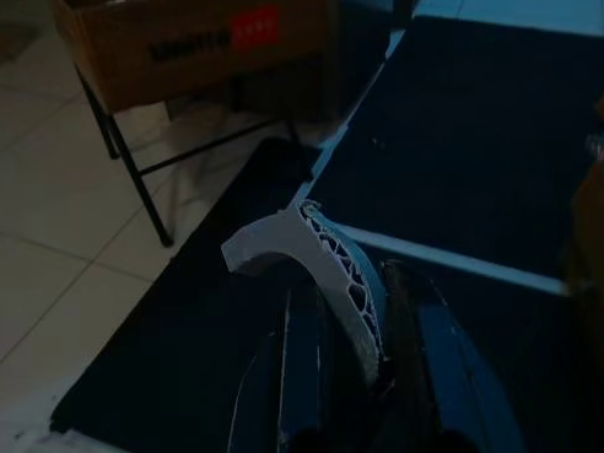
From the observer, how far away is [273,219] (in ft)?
0.36

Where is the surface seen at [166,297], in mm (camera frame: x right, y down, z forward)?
(-276, 144, 1030)

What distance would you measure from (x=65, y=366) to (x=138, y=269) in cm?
23.8

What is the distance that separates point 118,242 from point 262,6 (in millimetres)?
627

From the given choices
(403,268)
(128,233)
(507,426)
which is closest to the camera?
(507,426)

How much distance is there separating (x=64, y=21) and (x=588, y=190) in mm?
918

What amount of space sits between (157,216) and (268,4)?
508 millimetres

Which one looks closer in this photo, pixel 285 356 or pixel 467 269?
pixel 285 356

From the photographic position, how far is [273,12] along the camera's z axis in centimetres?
86.3

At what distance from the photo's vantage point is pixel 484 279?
97.4cm

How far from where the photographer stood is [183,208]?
121.1 centimetres

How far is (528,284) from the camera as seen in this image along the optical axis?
95.7 centimetres

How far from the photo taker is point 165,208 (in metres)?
1.22

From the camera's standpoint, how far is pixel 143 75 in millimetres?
826

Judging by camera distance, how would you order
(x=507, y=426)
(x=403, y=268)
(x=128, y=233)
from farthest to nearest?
(x=128, y=233) > (x=403, y=268) > (x=507, y=426)

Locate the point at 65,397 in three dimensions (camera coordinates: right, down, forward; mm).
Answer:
(-419, 302, 906)

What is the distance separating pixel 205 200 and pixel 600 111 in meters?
1.01

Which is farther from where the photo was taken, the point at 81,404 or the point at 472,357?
the point at 81,404

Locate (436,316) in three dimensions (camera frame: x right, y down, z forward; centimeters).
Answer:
(2.2, 1.4, 8.0)

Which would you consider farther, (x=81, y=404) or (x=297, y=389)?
(x=81, y=404)

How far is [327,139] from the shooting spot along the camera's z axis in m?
1.36

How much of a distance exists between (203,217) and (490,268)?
2.121ft

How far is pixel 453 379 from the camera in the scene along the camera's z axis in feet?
0.23
